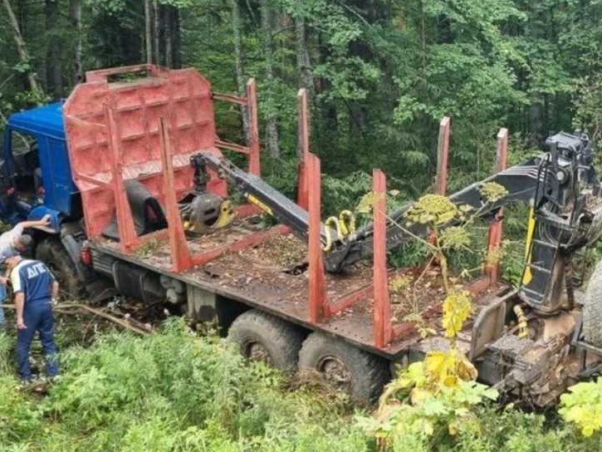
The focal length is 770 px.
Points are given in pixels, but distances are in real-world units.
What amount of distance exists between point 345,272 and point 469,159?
452cm

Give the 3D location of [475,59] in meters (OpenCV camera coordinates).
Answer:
(2.47, -2.36, 10.92)

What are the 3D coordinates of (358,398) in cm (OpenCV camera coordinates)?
(50, 151, 673)

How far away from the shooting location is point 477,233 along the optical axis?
990 cm

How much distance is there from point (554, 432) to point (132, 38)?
12.7m

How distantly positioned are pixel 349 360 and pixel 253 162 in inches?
145

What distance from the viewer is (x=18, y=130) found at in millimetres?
9641

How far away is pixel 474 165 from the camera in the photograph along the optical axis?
11.7 metres

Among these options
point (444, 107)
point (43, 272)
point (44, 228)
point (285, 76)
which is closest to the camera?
point (43, 272)

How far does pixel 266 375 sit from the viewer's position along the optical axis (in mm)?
6706

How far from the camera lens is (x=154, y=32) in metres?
14.2

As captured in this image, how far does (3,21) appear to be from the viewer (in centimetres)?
1403

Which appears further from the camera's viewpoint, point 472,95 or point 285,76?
point 285,76

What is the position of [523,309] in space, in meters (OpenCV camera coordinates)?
(1.88, 0.70, 6.48)

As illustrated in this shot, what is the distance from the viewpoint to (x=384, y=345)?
6400 millimetres

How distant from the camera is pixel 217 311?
7.96 m

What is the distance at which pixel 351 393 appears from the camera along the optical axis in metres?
6.81

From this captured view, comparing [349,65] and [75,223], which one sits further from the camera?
[349,65]

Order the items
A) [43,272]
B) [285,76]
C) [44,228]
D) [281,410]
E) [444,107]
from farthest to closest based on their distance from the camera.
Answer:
[285,76] → [444,107] → [44,228] → [43,272] → [281,410]

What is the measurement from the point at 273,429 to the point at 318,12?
26.4 feet

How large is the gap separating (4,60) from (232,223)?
25.8ft

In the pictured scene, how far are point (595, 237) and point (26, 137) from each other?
275 inches

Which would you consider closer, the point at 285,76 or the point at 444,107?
the point at 444,107
